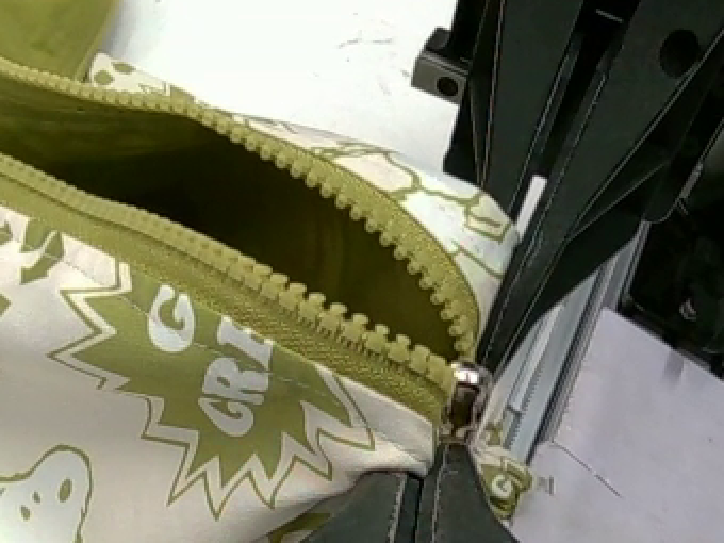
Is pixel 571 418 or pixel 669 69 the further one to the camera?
pixel 571 418

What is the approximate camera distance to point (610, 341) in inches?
16.12

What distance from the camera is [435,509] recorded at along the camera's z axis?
0.106 metres

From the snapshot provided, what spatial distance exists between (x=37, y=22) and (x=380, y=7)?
0.205 m

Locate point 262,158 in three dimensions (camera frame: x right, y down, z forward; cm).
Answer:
(-1.8, -2.1, 16.3)

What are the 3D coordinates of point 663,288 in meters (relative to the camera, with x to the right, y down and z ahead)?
(0.160, 0.008, 0.432)

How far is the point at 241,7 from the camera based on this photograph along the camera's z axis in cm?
48.1

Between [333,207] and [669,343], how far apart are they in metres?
0.312

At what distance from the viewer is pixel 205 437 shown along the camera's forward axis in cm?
14.2

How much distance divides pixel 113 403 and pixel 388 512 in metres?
0.063

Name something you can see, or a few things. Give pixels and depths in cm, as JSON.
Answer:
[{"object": "metal zipper slider", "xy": [465, 395], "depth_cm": 13.2}]

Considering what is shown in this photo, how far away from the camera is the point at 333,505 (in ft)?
0.426

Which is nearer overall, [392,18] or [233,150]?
[233,150]

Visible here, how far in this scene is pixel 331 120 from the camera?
450mm

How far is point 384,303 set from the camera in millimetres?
157

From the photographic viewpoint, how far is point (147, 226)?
14.2 centimetres

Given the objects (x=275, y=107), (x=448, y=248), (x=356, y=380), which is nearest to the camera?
(x=356, y=380)

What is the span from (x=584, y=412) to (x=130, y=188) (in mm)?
261
